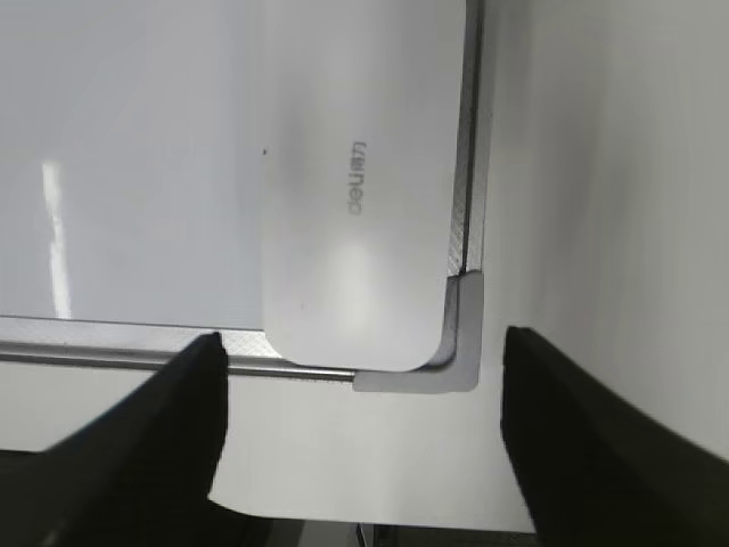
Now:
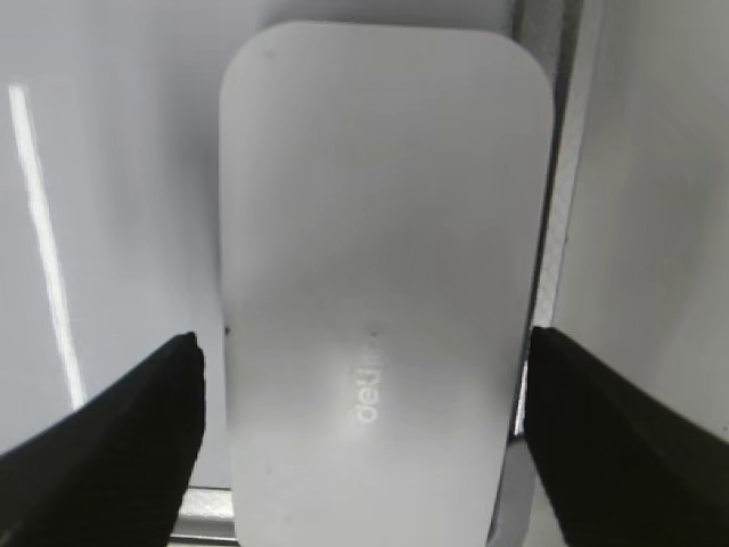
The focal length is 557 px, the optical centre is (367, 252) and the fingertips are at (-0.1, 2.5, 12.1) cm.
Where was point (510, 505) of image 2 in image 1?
[466, 328]
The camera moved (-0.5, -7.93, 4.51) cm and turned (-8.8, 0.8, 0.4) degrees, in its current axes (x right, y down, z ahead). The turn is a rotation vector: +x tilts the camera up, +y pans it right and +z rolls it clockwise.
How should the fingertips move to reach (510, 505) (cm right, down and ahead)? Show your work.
In image 1: (466, 328)
Lens distortion: small
Corrected for the turn = (466, 328) rotated by (8.8, -0.8, -0.4) degrees = (457, 241)
Shift in y = 241 - 505 = -264 px
Pixels from centre = 241 - 252 = -11 px
Depth = (focal length × move down - pixels from centre × move ahead) / shift = (557 × (-7.93) - (-11) × 4.51) / (-264) = (-4417.01 - (-49.61)) / (-264) = -4367.4 / (-264) = 16.5 cm
Right of the camera ≈ 4.2 cm
Down from the camera ≈ 7.4 cm
From the fingertips = (right, down, depth) - fingertips = (4.2, 7.4, 16.5) - (-0.1, 2.5, 12.1) = (4.3, 4.9, 4.4) cm
Would the fingertips close on that exact spot? no
